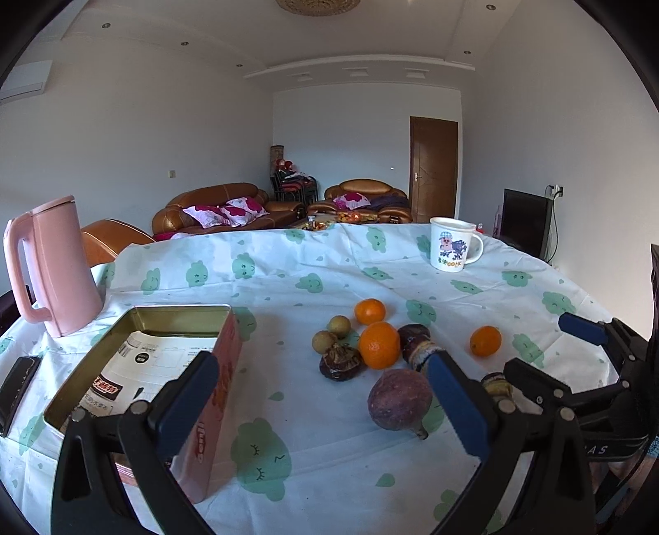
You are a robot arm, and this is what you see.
distance from camera to the surface at x=400, y=136 (m)? Just the number.
3.74
If you measured from the camera, would the surface at x=431, y=81 or the surface at x=198, y=211 be closer?
surface at x=198, y=211
Need depth of the surface at x=466, y=400 from the camera. Use m. Just the number.
0.07
camera to the surface at x=377, y=222 longer than camera to the surface at x=232, y=272?
Yes.
Camera distance of the surface at x=305, y=445 (m)? Just the number.
0.16
Between the surface at x=431, y=81 and the surface at x=232, y=272, what's the distance (m)? Just the number.
4.74
